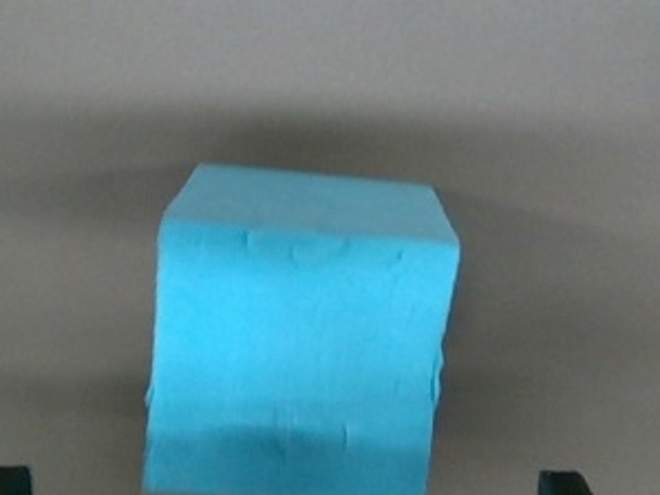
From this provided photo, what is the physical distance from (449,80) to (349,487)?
10.3 centimetres

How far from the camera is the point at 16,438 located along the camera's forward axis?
25.1cm

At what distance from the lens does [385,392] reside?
0.591ft

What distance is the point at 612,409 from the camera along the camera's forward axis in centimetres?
24.8

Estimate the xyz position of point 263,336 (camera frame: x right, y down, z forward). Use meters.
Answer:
(-0.013, 0.018, 0.176)

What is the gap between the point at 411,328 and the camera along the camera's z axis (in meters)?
0.177

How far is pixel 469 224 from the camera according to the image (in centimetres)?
23.1

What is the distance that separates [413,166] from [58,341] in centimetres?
11.0

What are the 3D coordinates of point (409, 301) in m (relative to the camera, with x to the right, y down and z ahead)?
(0.016, 0.011, 0.176)

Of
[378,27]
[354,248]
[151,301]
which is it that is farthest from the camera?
[151,301]

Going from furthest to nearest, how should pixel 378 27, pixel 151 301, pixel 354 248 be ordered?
pixel 151 301, pixel 378 27, pixel 354 248

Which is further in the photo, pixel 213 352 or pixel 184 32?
pixel 184 32

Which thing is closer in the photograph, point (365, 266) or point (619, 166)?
point (365, 266)

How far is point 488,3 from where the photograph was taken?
21.4 centimetres

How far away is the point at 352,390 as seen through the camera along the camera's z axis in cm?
18.0

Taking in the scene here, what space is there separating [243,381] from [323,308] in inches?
0.88

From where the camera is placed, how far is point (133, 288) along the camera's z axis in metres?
0.237

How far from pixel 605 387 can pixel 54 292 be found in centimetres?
15.7

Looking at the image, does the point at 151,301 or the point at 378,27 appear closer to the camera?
the point at 378,27

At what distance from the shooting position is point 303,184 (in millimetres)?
216

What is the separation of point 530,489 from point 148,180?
0.141 meters

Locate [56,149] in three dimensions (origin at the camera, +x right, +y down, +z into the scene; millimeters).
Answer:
(-72, -26, 225)
